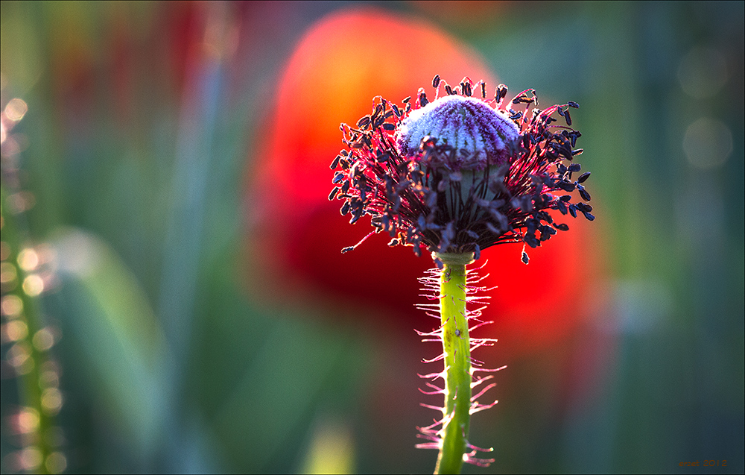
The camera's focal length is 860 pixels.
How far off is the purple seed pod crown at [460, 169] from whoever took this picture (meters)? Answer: Approximately 0.080 meters.
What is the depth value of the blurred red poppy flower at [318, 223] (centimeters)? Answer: Around 16.0 centimeters.
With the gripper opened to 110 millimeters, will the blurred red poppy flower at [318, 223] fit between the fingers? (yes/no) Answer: Yes.
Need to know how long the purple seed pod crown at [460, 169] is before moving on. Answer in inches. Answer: It comes to about 1.0 inches.
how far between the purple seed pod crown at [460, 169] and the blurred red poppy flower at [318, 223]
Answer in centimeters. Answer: Estimated: 8.3 centimeters.
